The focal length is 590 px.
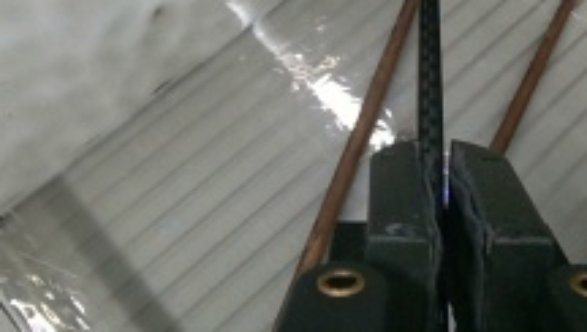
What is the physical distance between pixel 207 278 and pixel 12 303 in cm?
6.1

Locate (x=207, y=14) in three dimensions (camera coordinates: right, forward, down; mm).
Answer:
(-29, 206, -52)

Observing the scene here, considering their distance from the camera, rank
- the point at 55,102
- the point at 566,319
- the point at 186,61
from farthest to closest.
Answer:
the point at 186,61 → the point at 55,102 → the point at 566,319

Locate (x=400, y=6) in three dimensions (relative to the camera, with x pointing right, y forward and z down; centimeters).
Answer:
(4.1, 21.7, -6.0)

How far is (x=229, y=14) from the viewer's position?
21.2 centimetres

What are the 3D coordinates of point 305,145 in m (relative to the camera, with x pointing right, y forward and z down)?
(0.005, 0.203, -0.007)

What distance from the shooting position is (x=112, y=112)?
211 millimetres

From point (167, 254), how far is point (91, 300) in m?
0.027

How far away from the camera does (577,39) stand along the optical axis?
202mm

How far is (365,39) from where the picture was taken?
0.703 ft

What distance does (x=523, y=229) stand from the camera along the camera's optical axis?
7.2 cm

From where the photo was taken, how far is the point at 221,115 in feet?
0.697

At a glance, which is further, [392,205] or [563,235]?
[563,235]

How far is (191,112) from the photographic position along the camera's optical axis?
0.215m

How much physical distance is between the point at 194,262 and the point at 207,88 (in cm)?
6.2

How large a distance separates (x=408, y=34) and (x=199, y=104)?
0.080 metres

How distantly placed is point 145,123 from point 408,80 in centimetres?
9.4

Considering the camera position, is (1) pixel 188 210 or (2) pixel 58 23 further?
(1) pixel 188 210

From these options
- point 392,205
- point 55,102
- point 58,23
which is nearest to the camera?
point 392,205

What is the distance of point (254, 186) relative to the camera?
201 mm

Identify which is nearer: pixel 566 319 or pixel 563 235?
pixel 566 319

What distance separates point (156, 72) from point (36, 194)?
5.7 cm

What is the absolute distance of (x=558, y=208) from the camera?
0.597 ft
